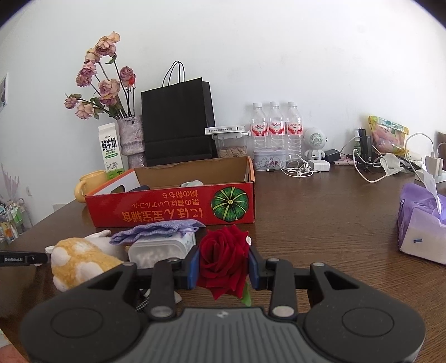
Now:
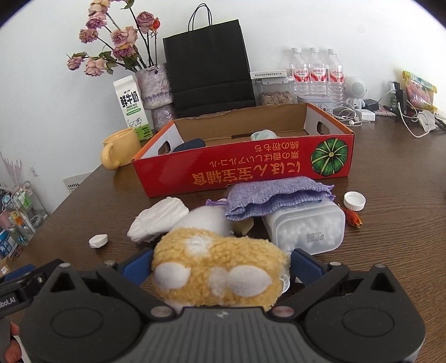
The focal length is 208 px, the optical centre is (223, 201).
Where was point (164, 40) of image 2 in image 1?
[142, 93]
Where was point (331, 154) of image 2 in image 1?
[230, 201]
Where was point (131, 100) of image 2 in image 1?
[110, 145]
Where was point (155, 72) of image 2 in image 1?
[132, 122]
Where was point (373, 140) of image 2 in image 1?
[312, 189]
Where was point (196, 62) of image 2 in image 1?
[165, 116]
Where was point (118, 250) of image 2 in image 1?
hidden
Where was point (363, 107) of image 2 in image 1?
[323, 157]
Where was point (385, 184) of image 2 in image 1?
[292, 230]
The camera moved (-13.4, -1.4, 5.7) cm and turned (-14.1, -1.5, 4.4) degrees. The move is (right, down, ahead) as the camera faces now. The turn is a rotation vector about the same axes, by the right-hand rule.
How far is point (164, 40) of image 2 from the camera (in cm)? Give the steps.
In image 1: (142, 93)
Lens distortion: too large to triangulate
Estimated depth ~ 48.8 cm
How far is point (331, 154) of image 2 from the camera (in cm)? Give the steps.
In image 1: (230, 201)
Lens distortion: too large to triangulate
Estimated depth ~ 25.7 cm
